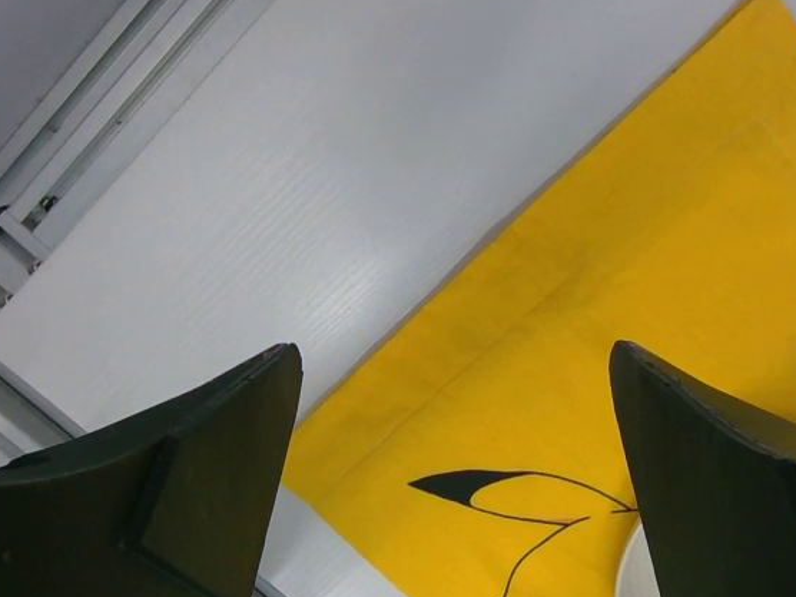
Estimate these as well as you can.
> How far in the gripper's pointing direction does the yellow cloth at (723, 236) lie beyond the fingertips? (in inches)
5.4
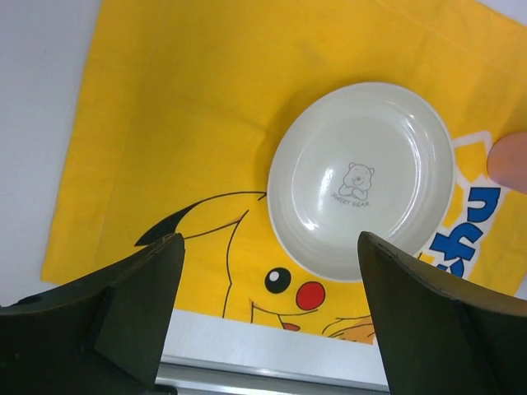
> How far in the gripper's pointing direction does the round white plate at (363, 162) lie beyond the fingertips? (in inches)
6.2
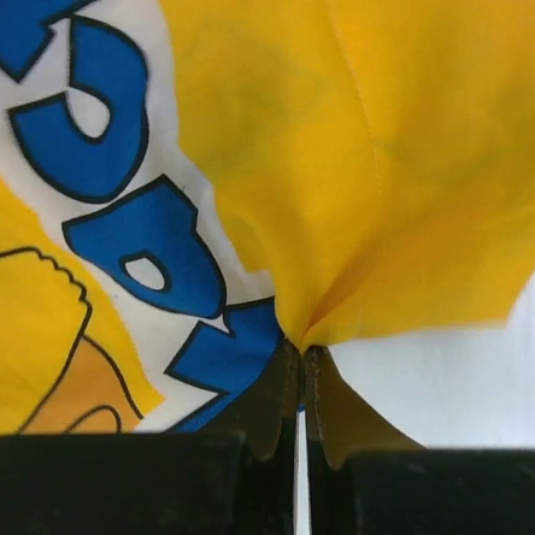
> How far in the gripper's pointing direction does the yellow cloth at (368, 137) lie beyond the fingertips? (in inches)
1.3
